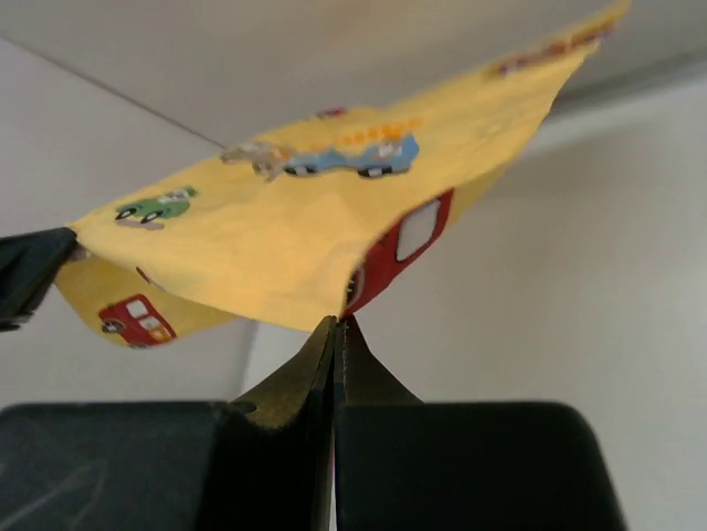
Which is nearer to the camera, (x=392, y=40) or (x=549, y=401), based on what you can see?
(x=549, y=401)

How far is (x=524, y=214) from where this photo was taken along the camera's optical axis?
1.657ft

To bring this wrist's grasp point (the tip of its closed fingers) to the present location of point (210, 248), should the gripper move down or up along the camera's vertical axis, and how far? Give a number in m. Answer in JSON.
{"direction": "up", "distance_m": 0.030}

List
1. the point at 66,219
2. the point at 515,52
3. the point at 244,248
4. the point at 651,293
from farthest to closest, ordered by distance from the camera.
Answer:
the point at 66,219
the point at 515,52
the point at 651,293
the point at 244,248

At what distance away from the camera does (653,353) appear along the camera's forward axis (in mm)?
369

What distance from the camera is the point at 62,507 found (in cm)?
2.9

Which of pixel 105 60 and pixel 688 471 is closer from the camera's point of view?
pixel 688 471

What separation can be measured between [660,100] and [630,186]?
0.10 meters

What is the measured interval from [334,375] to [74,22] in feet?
2.25

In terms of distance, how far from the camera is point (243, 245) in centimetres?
22.1

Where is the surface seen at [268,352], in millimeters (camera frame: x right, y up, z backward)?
(-159, -153, -800)

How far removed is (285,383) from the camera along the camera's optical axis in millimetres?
88

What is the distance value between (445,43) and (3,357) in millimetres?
723

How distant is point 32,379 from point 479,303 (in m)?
0.65

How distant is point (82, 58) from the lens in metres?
0.63

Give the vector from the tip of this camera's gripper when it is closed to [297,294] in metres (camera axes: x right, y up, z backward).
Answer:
(-0.020, 0.008, -0.041)

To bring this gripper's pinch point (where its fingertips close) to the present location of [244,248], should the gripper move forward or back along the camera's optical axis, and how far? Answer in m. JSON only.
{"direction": "forward", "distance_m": 0.070}

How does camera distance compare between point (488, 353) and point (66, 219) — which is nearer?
point (488, 353)

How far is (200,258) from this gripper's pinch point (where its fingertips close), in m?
0.11

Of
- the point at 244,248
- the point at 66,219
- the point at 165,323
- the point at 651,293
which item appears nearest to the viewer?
the point at 244,248

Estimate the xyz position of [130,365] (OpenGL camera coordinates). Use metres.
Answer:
(-0.378, -0.163, -0.729)

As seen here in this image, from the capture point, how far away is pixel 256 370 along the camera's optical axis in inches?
31.99

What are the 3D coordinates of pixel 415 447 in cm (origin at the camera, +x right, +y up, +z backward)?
(0.4, -1.3, -3.1)

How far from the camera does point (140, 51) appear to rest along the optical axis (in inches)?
23.21

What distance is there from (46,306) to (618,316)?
753 millimetres

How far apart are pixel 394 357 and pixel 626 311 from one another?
278 millimetres

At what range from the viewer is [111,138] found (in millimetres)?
722
